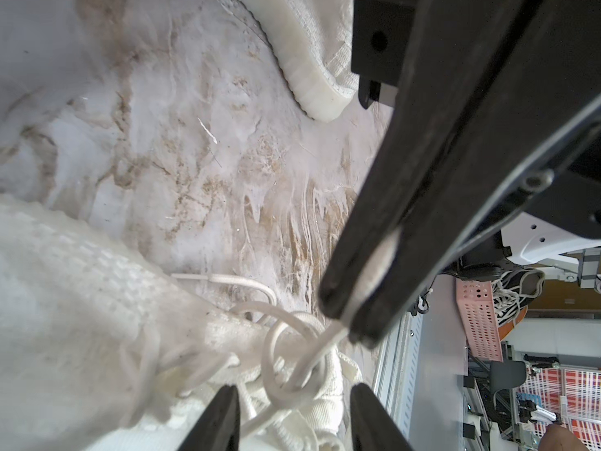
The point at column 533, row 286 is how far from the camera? 0.754 m
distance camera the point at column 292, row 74 0.258 m
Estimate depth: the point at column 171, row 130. 0.164 m
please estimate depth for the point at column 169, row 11 0.176 m
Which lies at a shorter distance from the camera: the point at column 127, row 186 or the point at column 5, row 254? the point at column 5, row 254
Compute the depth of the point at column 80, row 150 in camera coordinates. 0.126 m
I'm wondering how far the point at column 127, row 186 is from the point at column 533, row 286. 0.968 m
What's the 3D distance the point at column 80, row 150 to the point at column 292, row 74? 0.188 m
